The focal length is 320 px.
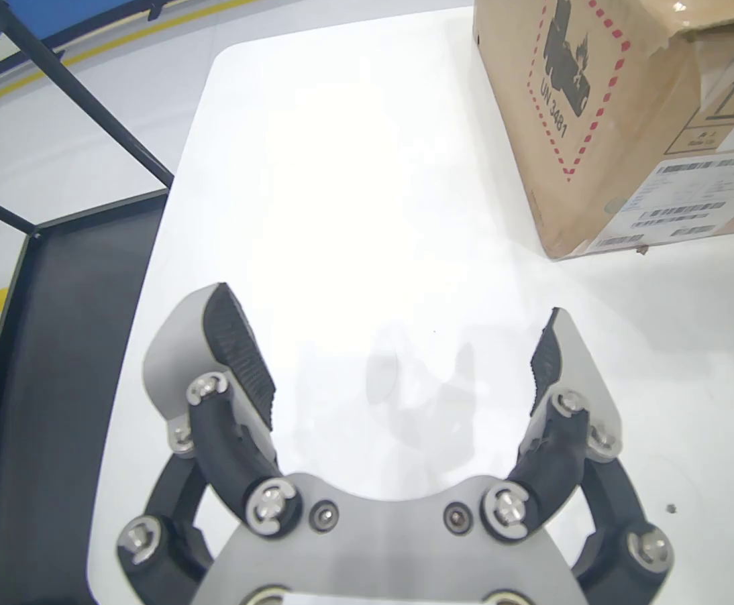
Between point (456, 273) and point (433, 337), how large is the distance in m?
0.053

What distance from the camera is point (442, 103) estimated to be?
1.014ft

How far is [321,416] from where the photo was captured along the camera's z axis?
22.8 cm

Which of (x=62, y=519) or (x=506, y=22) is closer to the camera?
(x=506, y=22)

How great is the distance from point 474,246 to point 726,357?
187mm

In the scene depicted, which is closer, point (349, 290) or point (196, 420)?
point (196, 420)

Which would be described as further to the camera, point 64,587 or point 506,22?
point 64,587

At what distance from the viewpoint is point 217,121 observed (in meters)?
0.369

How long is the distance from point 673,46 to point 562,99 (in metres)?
0.081

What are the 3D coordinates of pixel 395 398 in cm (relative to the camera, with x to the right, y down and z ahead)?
(2.0, 6.6, 22.2)

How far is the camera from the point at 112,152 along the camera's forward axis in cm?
135.7

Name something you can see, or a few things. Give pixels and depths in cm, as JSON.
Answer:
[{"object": "red-dashed diamond label", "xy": [576, 73], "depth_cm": 15.2}, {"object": "box", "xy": [622, 20], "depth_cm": 10.9}]

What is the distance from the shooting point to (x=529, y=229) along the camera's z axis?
0.245 m

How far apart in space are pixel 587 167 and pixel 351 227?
0.582 ft

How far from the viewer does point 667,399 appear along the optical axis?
0.185 metres

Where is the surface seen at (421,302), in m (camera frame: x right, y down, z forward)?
(0.041, 0.000, 0.242)

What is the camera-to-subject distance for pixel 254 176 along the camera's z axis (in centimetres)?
32.5

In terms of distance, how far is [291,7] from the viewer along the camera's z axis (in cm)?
154.8
